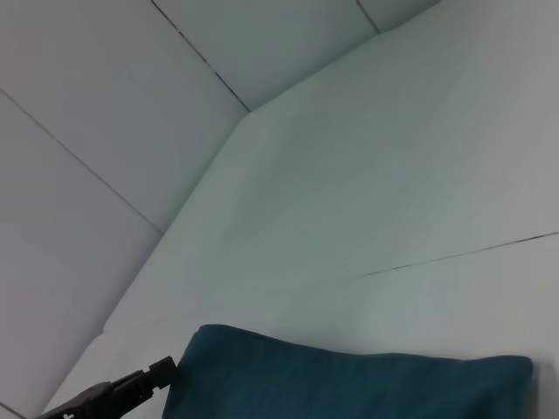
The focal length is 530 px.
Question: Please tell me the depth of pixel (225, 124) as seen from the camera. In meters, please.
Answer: About 1.192 meters

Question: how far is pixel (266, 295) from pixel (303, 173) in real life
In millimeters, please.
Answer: About 229 millimeters

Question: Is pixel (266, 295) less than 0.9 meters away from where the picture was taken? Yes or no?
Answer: Yes

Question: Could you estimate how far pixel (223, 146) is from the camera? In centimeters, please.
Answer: About 117.1 centimeters

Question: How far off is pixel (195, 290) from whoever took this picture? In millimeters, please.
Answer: About 728 millimeters

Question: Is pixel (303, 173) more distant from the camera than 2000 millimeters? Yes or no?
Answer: No

